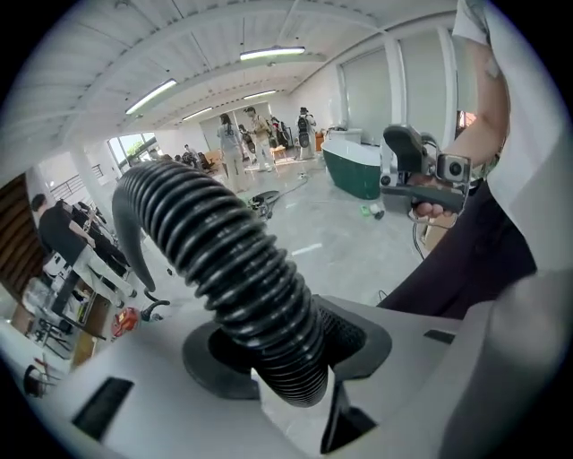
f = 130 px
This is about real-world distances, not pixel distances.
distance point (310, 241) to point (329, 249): 18.6 centimeters
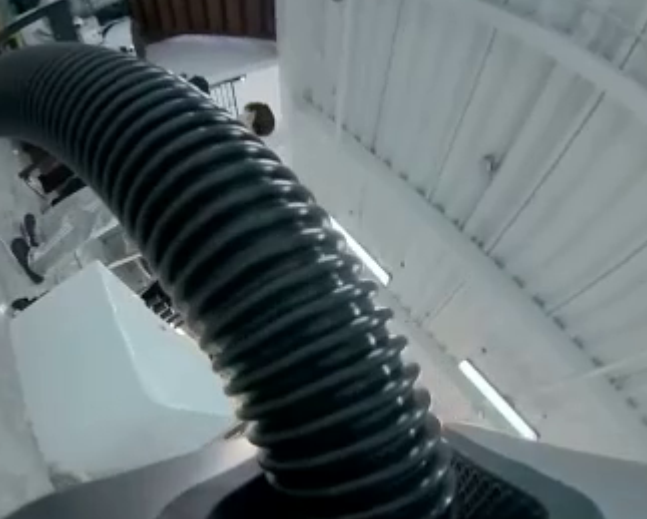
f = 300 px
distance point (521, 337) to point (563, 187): 152.7 centimeters
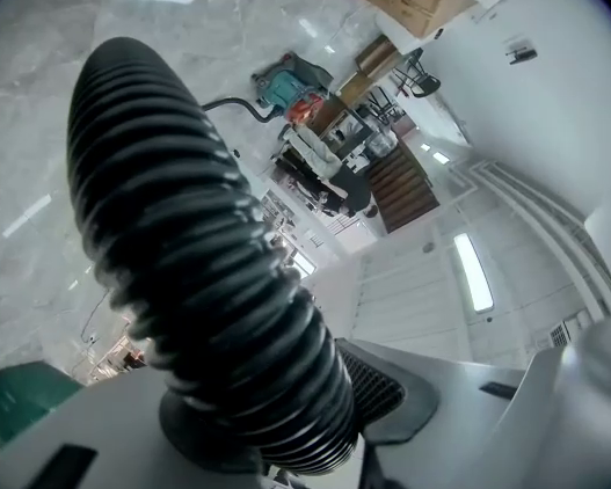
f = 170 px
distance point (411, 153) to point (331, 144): 237.0 centimeters
